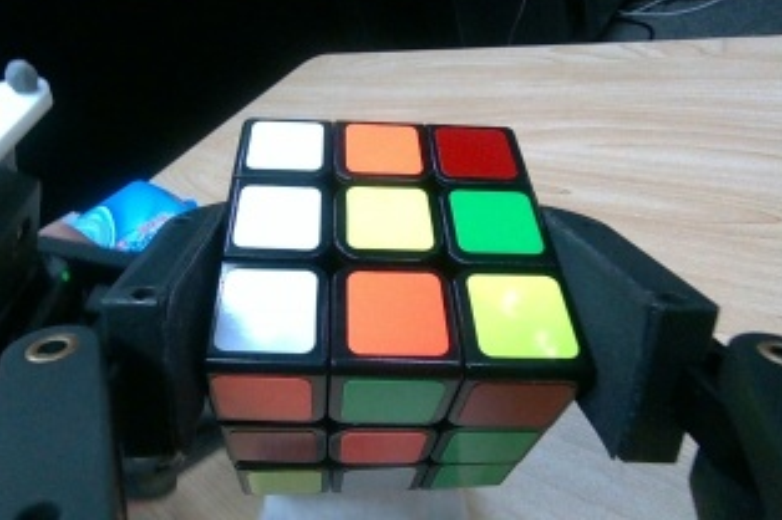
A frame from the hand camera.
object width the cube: 5.2 centimetres
